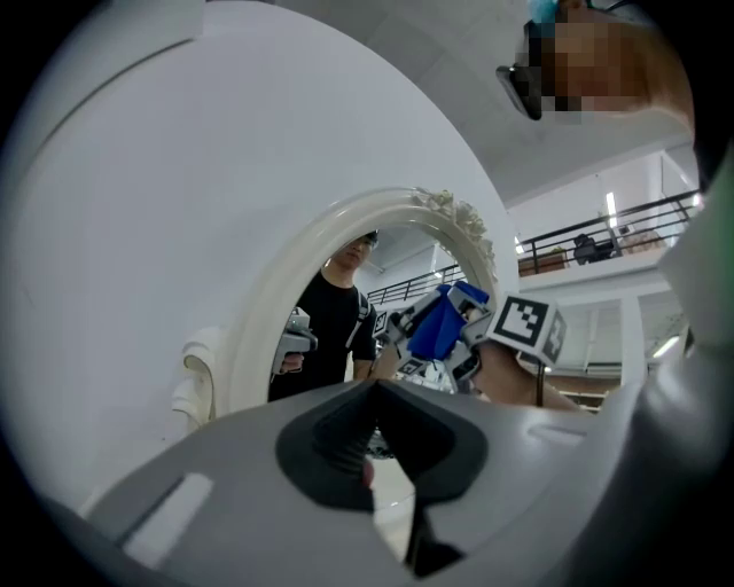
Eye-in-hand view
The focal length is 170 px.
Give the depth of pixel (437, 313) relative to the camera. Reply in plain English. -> The camera is 31.6 cm from pixel (437, 313).
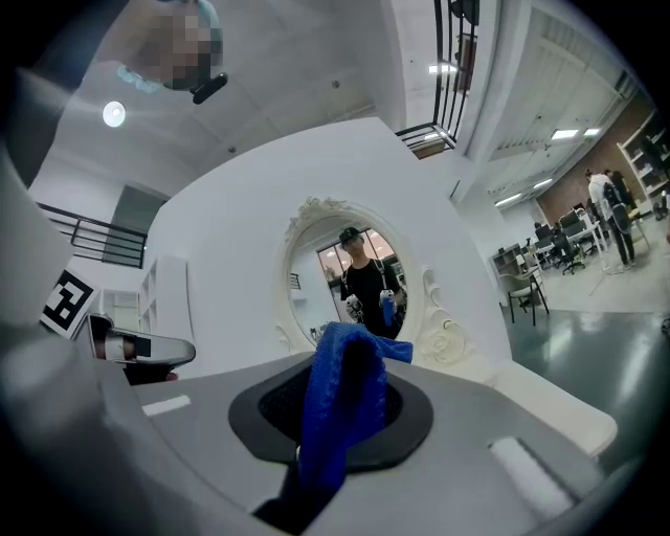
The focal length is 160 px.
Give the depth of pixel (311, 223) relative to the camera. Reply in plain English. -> The camera is 64.0 cm from pixel (311, 223).
